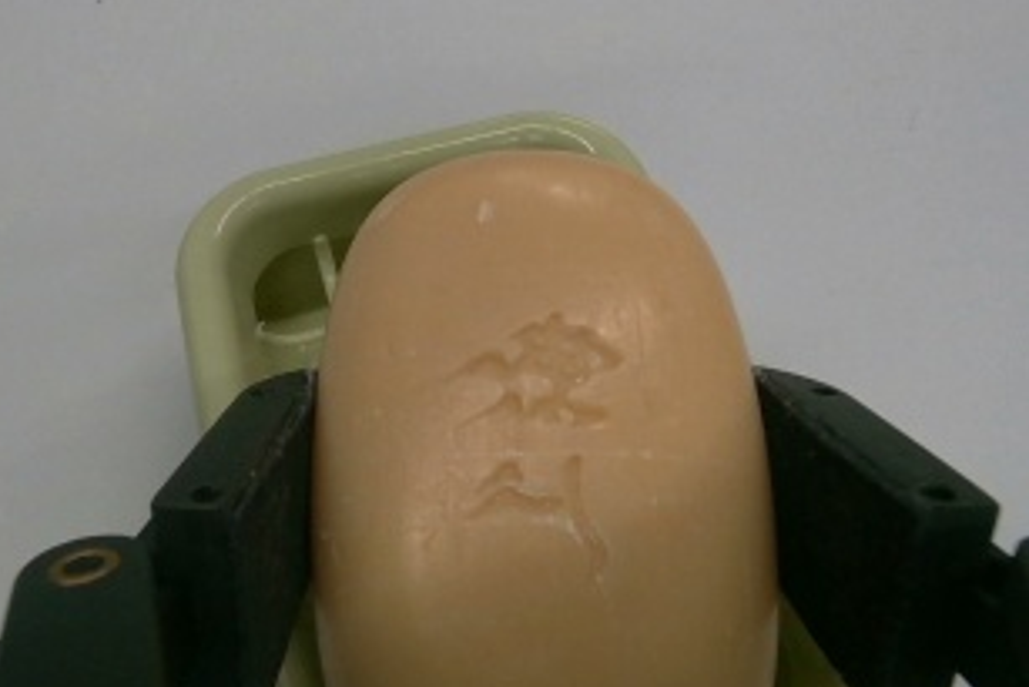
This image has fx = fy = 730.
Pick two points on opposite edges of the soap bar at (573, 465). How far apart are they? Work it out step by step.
True size ≈ 5.1 cm
Endpoints: (316, 465), (765, 465)
Apparent size = 765 - 316 = 449 px
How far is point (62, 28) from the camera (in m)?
0.19
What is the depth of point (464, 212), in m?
0.09
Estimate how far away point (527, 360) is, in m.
0.08
